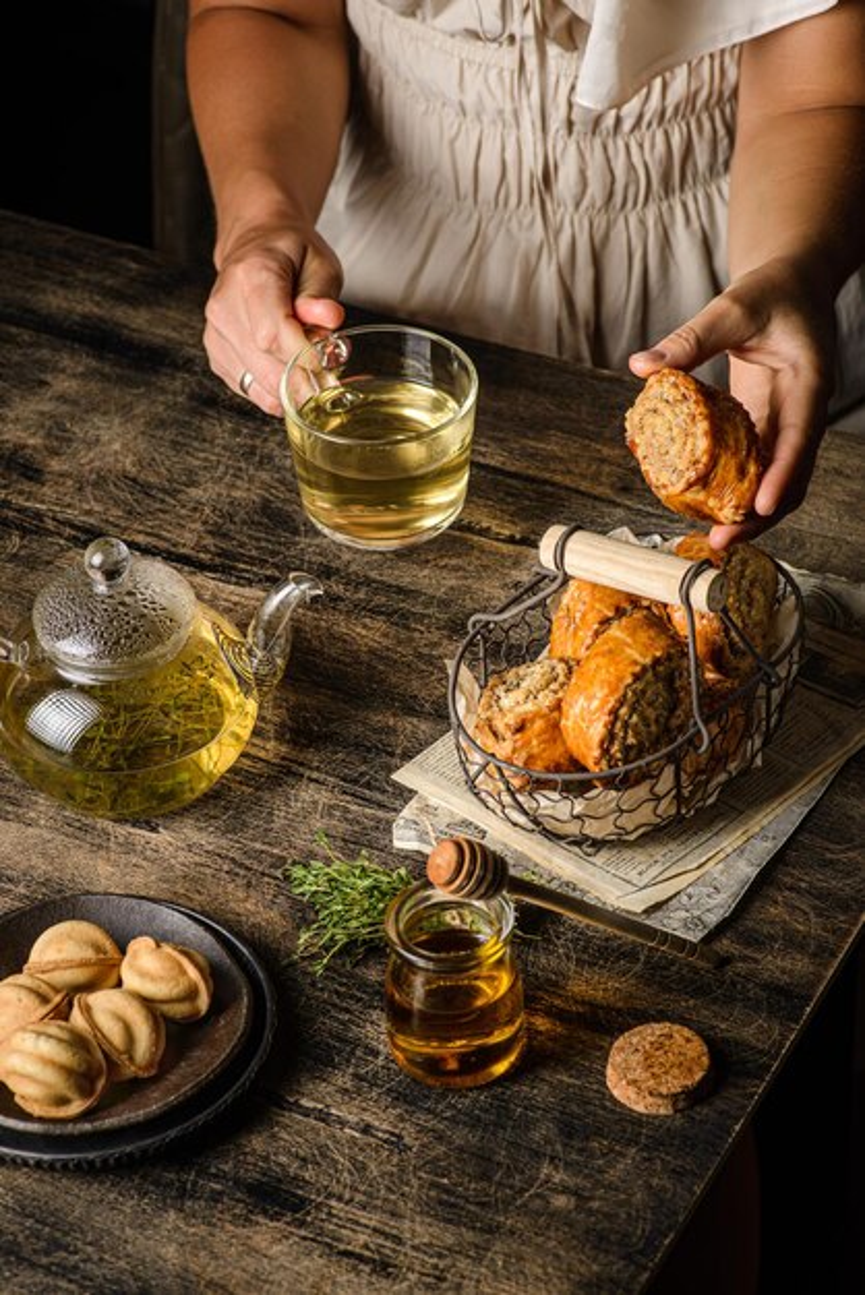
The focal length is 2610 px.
Find the depth of the wooden honey dipper. Measure in meters. Answer: Estimated at 1.13 metres.
What's the distance to the glass honey jar from the camera position? Measure in meters. Answer: 1.12 metres from the camera.
How far away from the viewer does the baked pastry near (628, 694) sit? Measure in meters. Answer: Somewhere near 1.18 metres.
So which is further, the spot at pixel (106, 927) or the glass cup of tea? Answer: The glass cup of tea is further.
How far apart are the spot at pixel (512, 565) and the glass honey jar near (452, 987) in real space, point to point? Measure in meters. Answer: Around 0.37 metres.
How far back from the lens is the spot at pixel (396, 226)? Measure in meters. Answer: I'd say 1.78 metres.
